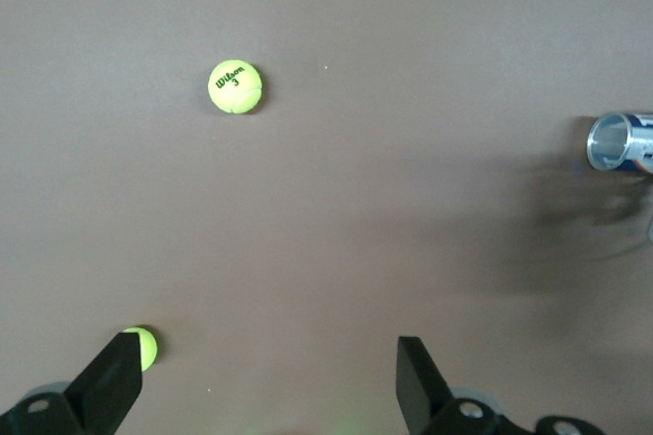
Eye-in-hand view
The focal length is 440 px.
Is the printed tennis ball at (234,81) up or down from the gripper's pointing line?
In the gripper's frame, the vertical direction toward the printed tennis ball at (234,81) is up.

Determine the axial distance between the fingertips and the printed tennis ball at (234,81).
Counting only the direction the gripper points, the printed tennis ball at (234,81) is ahead of the jaw tips by 39.9 centimeters.

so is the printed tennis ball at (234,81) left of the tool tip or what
yes

